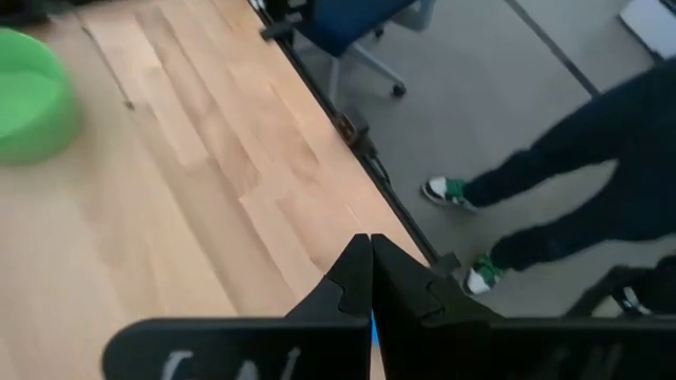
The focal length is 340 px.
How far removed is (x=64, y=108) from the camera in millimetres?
311

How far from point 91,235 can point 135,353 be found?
13.82 inches

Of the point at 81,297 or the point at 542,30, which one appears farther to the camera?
the point at 542,30

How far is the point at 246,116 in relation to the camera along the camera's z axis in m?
0.553

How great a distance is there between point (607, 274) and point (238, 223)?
59.7 centimetres

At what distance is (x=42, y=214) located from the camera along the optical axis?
1.029 ft

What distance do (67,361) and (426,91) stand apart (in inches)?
68.30

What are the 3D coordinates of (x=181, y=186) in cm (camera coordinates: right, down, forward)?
(-23.1, -1.0, 49.2)

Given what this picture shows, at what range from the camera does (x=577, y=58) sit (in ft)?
6.750

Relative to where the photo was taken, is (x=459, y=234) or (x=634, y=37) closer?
(x=459, y=234)

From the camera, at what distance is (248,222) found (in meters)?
0.491

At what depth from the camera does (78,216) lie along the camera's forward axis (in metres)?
0.318

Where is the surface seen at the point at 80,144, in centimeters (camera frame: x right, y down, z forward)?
(-26.4, -5.0, 34.3)

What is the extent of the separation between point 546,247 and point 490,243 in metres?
0.423

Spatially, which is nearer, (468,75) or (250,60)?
(250,60)

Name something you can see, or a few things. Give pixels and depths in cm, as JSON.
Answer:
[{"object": "table", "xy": [211, 158], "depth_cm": 51.6}]

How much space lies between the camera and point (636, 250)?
5.226 feet

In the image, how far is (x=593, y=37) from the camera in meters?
2.158
